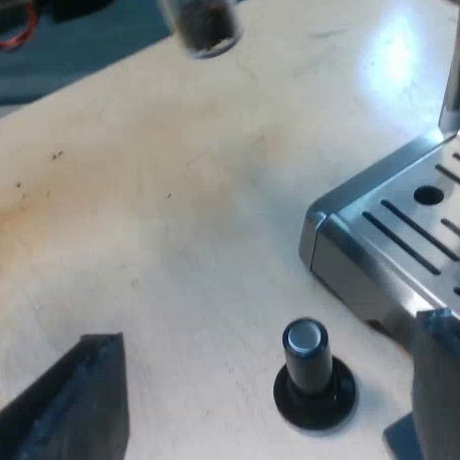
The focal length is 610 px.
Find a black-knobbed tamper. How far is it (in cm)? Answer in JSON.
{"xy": [311, 375], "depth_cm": 34.0}
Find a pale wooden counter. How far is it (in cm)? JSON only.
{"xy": [131, 200], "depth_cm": 52.7}
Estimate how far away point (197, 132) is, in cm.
57.6
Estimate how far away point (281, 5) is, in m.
0.70
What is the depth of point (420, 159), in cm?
42.7
